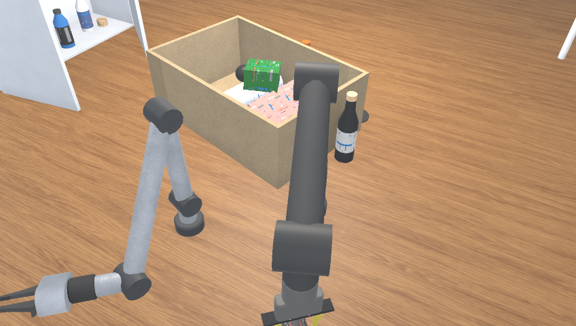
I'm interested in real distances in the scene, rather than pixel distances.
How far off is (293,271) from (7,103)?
4.673ft

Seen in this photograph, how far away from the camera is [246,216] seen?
1.195m

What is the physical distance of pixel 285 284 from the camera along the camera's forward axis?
693 mm

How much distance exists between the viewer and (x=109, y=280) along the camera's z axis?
91.0 cm

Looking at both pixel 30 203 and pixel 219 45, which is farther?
pixel 219 45

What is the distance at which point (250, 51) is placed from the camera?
1.685 metres

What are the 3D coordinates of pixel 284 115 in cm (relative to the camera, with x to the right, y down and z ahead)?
(-1.1, -14.6, 134.7)

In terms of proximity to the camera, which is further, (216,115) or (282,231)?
(216,115)

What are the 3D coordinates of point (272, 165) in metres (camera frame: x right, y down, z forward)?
(-0.045, 0.007, 1.233)

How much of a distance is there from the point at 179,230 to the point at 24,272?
37.0 cm

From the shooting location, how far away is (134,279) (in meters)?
0.907

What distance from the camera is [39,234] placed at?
1.135m

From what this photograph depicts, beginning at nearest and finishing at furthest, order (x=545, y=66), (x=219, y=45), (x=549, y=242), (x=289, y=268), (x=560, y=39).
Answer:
1. (x=289, y=268)
2. (x=549, y=242)
3. (x=219, y=45)
4. (x=545, y=66)
5. (x=560, y=39)

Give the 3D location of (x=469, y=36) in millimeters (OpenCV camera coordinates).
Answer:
(847, -591, 2060)

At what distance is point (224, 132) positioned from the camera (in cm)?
133.0

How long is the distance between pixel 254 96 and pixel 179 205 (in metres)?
0.589

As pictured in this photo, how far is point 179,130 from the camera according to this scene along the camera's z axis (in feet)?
4.850

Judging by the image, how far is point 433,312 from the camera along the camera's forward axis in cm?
99.0

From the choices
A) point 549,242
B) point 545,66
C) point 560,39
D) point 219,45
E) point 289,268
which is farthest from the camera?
point 560,39

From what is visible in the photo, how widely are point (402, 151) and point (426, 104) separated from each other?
310 mm

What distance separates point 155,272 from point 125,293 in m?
0.153

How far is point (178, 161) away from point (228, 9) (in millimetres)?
1485

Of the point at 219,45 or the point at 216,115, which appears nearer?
the point at 216,115
